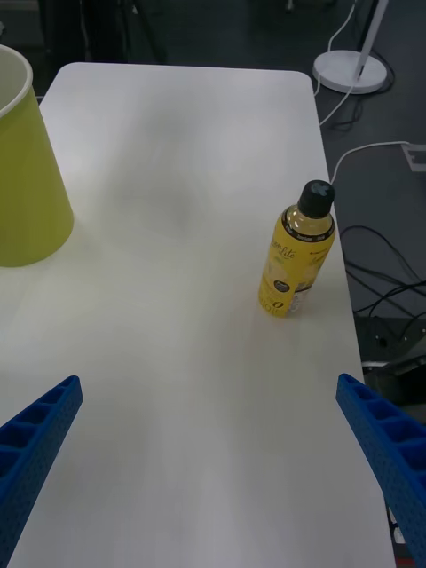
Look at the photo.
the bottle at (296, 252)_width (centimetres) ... 5.8
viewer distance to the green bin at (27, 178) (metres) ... 0.424
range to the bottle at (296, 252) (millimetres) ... 347
